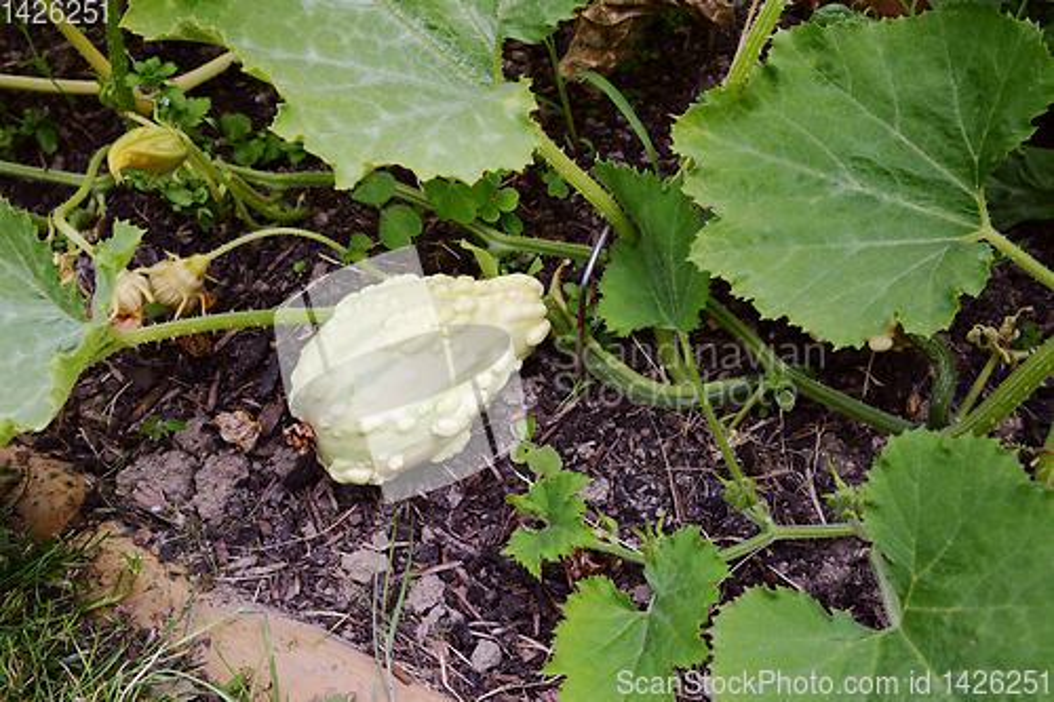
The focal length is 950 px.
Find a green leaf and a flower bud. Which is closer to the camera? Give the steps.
Green leaf: at (635, 635), depth ≈ 49.6 cm
Flower bud: at (148, 150), depth ≈ 59.1 cm
Depths: 49.6 < 59.1
Closer to the camera: green leaf
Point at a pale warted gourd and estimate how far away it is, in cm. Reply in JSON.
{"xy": [412, 369], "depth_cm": 57.6}
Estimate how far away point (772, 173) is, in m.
0.511
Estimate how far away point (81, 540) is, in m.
0.603
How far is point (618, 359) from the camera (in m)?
0.636
